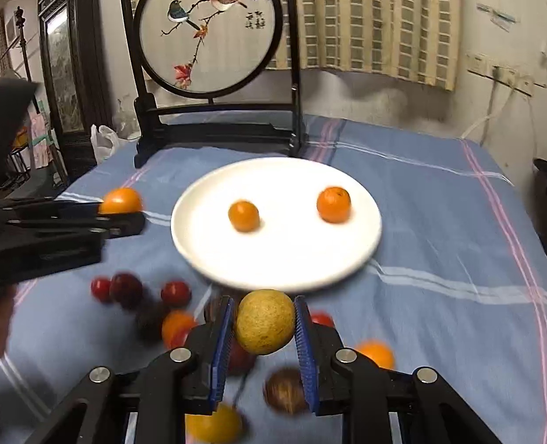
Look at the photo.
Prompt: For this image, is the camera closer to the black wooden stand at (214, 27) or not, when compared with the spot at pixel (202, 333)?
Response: no

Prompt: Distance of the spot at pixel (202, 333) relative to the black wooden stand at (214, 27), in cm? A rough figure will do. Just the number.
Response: 50

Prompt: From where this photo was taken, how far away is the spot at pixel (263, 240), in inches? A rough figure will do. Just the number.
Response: 13

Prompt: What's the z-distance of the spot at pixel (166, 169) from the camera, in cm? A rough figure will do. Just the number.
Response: 50

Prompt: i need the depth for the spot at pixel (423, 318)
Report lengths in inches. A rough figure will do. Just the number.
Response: 9

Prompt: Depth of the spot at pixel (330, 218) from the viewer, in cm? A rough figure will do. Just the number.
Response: 34

